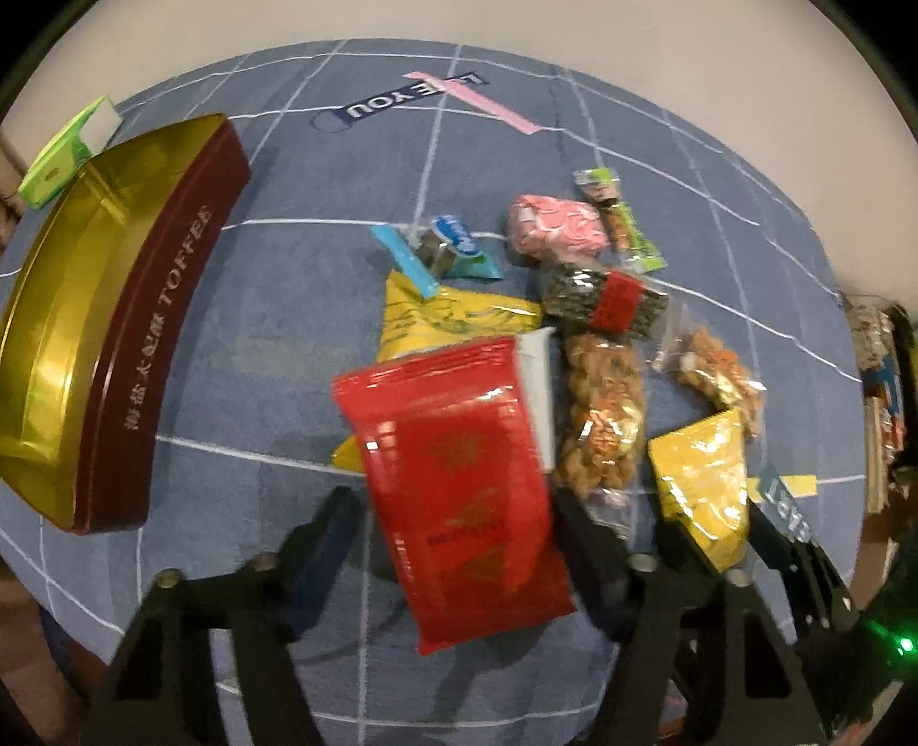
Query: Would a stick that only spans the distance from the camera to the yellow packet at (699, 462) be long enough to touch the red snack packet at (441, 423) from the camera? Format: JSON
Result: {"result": "yes"}
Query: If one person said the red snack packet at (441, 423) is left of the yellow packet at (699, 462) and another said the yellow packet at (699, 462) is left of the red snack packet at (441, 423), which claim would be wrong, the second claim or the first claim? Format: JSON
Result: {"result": "the second claim"}
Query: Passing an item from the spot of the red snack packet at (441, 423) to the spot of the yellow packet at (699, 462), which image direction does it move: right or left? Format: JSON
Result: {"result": "right"}
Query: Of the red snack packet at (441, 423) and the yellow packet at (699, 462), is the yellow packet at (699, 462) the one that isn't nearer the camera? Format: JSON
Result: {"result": "yes"}
